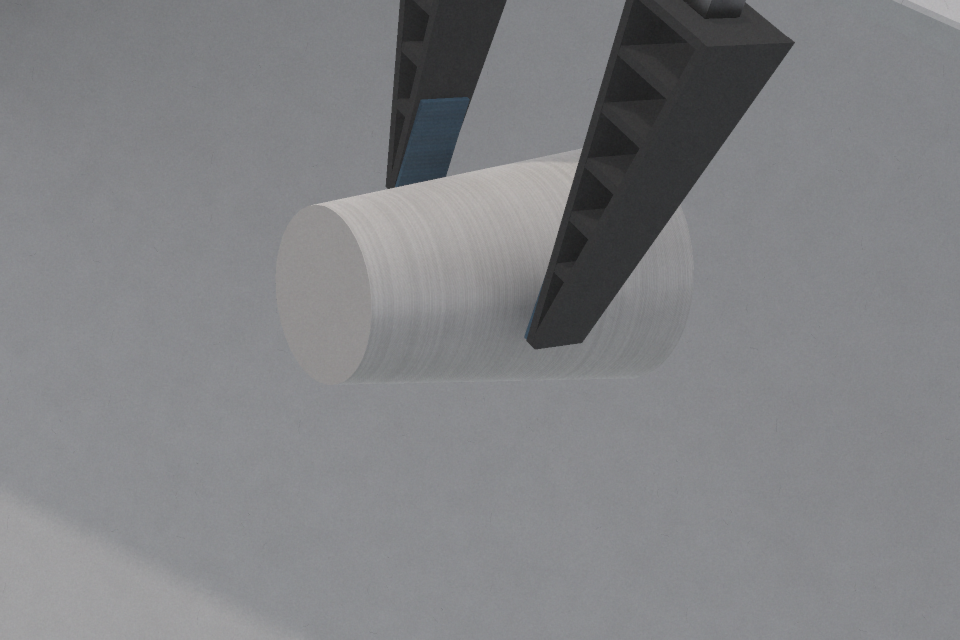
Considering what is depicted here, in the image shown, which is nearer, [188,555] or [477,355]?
[477,355]

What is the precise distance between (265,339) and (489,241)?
1.23 meters

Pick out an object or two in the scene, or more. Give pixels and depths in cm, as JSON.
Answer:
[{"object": "cup", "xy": [464, 284], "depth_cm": 61.4}]

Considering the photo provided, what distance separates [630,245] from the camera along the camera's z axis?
0.60m

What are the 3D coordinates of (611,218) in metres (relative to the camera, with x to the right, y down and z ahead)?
(0.034, -0.026, 0.581)

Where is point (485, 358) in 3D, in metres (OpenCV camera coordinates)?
(0.002, 0.011, 0.629)

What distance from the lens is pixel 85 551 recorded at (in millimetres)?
1792

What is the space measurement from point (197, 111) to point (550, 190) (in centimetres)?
129.1

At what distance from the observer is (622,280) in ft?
2.00

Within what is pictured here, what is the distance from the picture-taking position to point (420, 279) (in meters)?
0.61

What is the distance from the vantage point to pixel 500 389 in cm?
182.9

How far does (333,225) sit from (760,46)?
131 mm

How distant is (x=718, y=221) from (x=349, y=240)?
128.5cm

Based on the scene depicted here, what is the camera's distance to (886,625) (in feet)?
5.82

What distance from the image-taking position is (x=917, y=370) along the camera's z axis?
72.18 inches

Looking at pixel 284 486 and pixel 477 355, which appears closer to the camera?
pixel 477 355

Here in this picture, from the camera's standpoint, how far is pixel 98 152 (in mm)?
1887

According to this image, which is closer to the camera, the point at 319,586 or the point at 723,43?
the point at 723,43
